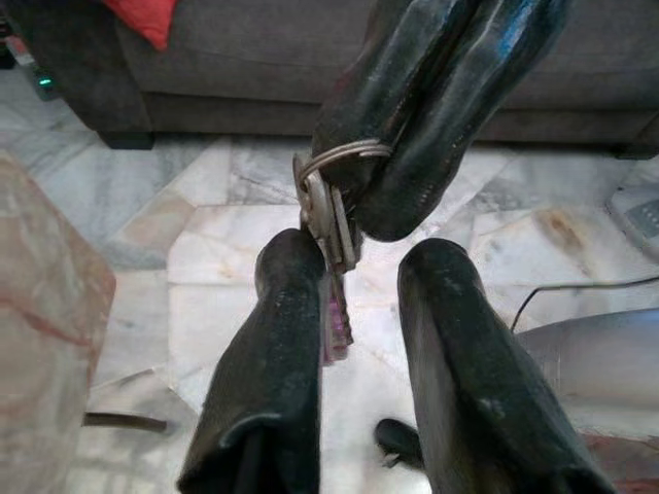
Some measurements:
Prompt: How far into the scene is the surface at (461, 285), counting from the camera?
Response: Roughly 3.2 in.

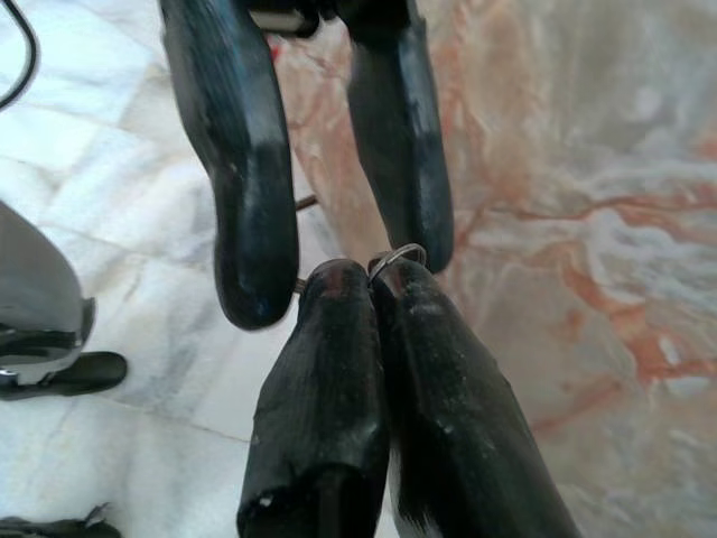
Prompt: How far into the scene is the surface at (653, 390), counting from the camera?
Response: Roughly 15.9 in.

